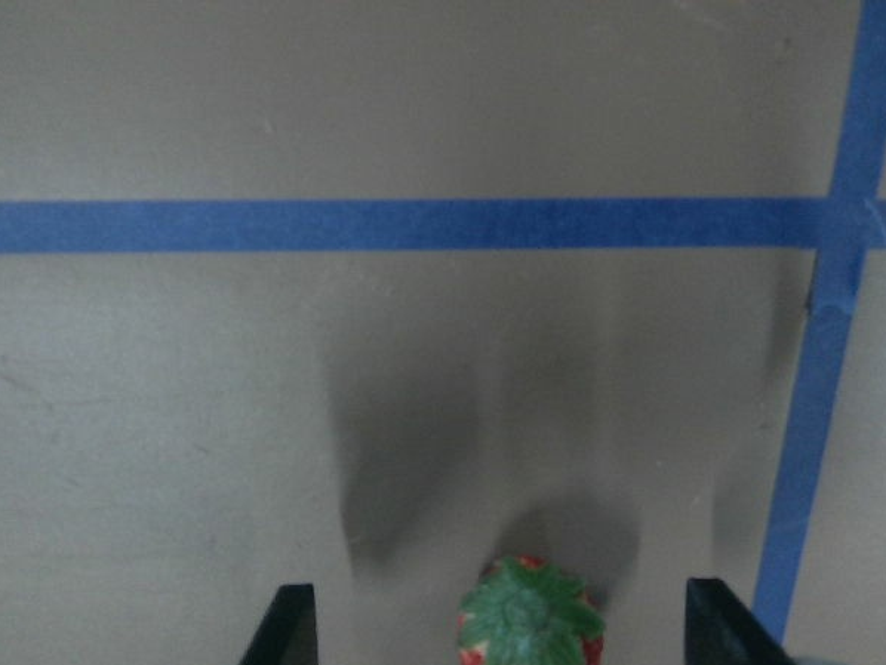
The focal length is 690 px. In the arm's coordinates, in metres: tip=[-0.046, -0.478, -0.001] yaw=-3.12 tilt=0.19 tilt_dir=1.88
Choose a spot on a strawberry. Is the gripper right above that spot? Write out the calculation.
Strawberry: at (529, 622)
Going straight down, the gripper lands at: (497, 605)
Gap right in the image ≈ 0.005 m
Gap up in the image ≈ 0.005 m (measured parallel to the ground, though from here the point appears below the landing spot)
Image right, in the arm's axes = (cos(yaw), sin(yaw)) = (cos(-3.12), sin(-3.12)) = (-1.000, -0.022)
Image up, in the arm's axes = (-sin(yaw), cos(yaw)) = (0.022, -1.000)
Move = gap right · image right + gap up · image up = 0.005 · (-1.000, -0.022) + 0.005 · (0.022, -1.000) = (-0.005, -0.005) m
New position = tip + move = (-0.046, -0.478) + (-0.005, -0.005) = (-0.051, -0.483) m
Length of the move = √((-0.005)² + (-0.005)²) = 0.007 m
Lined up (within 0.02 m)? 0.007 < 0.02, so yes
